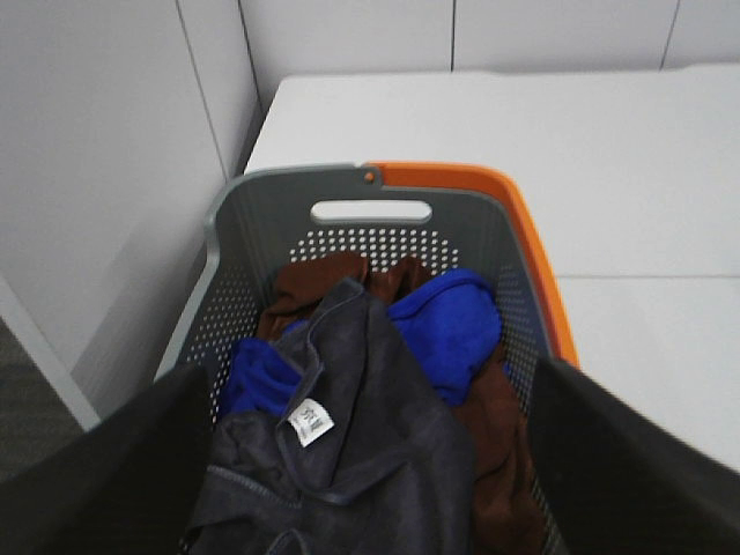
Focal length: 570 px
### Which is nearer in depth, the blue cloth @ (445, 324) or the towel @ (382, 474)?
towel

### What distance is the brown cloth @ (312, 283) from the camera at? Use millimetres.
557

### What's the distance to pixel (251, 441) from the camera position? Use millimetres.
419

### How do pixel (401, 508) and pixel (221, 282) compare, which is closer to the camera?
pixel (401, 508)

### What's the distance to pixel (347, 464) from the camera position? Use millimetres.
400

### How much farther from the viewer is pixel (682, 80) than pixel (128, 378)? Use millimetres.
442

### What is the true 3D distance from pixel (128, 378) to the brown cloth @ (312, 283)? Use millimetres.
230

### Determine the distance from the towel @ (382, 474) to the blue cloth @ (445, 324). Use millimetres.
163

